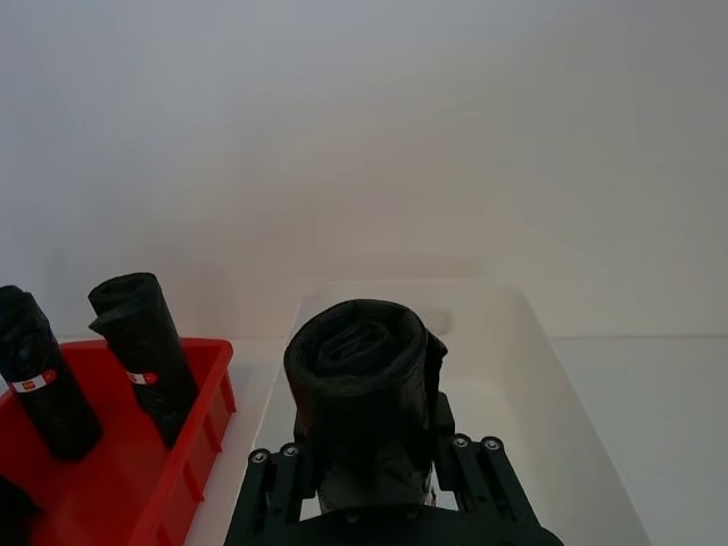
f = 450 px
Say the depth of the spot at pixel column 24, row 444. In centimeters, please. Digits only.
37.0
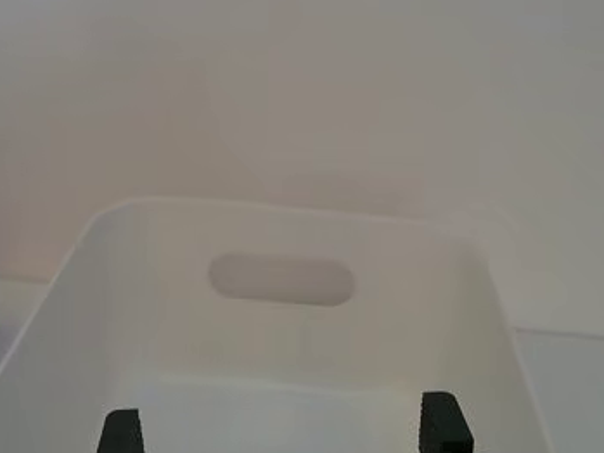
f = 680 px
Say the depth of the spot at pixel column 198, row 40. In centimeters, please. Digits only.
36.5
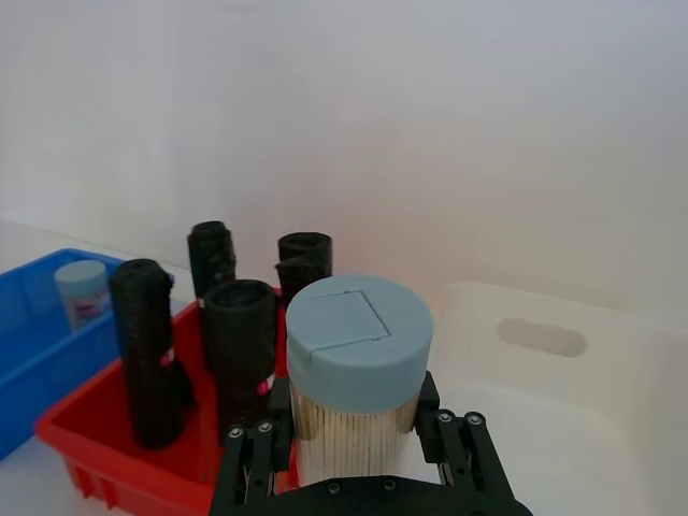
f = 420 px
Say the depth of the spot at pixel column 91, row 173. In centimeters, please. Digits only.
63.6
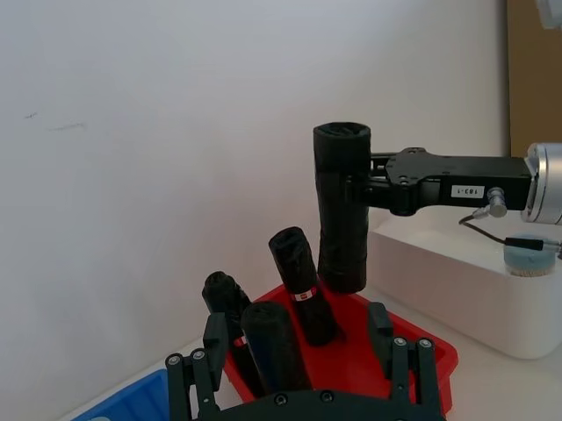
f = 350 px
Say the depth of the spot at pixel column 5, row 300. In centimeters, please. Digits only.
40.2
